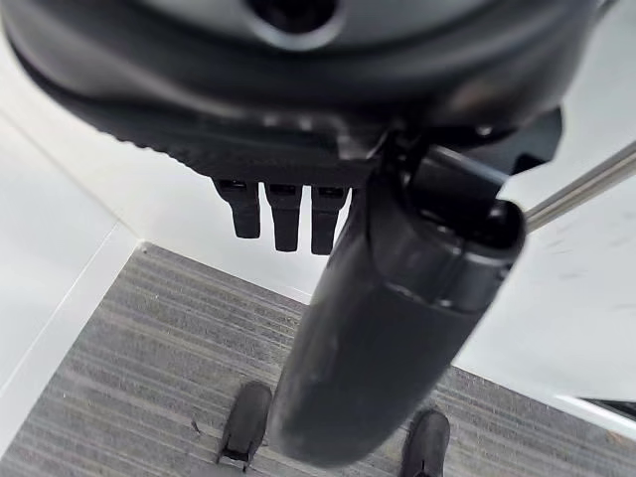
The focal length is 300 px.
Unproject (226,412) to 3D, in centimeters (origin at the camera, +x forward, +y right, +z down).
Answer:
(57.0, -20.1, 30.8)

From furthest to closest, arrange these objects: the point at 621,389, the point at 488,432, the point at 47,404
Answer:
the point at 488,432
the point at 47,404
the point at 621,389

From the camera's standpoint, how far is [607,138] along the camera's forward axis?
11.6cm

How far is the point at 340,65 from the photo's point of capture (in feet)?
0.140

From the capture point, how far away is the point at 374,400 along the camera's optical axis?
6.2cm

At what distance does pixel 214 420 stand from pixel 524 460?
0.627 m

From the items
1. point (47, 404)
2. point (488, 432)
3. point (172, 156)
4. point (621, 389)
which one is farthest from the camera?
point (488, 432)

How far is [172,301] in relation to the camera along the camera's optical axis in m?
0.619

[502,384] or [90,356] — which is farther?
[502,384]

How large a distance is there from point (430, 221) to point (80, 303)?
0.708 m

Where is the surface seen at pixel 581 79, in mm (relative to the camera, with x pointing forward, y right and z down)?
(101, 84, -57)

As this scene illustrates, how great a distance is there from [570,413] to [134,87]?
90.5 centimetres

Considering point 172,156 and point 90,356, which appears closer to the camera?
point 172,156

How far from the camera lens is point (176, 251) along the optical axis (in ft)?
2.127

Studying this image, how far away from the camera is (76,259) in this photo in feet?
1.677

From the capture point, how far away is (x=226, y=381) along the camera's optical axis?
1.923 feet

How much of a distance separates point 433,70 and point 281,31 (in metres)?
0.022

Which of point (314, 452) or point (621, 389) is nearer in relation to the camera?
point (314, 452)

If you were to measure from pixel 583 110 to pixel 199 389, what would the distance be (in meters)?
0.661

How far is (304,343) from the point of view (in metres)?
0.068

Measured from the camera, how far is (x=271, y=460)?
1.849 ft

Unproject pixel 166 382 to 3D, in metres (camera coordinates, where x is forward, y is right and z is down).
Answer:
(0.571, -0.314, 0.250)

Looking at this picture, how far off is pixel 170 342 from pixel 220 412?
0.547 ft
